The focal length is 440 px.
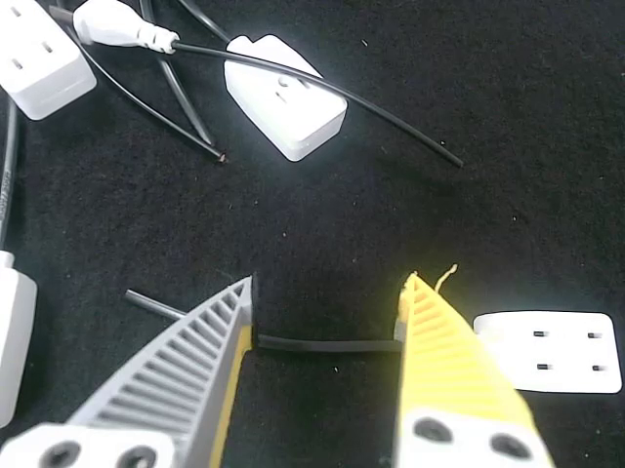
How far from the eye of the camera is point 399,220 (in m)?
0.189

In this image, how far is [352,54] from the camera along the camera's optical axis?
21.4 cm

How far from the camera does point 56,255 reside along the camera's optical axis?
6.40 inches

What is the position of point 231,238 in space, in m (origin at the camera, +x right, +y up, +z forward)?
(-0.027, -0.004, 0.175)

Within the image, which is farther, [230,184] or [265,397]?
[230,184]

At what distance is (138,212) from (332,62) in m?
0.113

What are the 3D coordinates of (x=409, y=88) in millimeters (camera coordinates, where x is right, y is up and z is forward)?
(52, 67, 213)

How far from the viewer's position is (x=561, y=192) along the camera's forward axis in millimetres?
207

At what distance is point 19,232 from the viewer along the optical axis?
0.535 ft

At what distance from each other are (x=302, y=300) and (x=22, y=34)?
0.140m

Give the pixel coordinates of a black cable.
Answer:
[327,345]

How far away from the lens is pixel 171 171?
7.06 inches

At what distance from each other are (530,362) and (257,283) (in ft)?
0.340

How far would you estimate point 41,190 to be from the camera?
16.9 cm

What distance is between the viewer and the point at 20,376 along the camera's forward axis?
0.143 meters

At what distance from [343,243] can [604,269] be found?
0.391ft

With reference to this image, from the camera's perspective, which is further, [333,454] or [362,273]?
[362,273]

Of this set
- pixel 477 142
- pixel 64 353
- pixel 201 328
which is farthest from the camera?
pixel 477 142
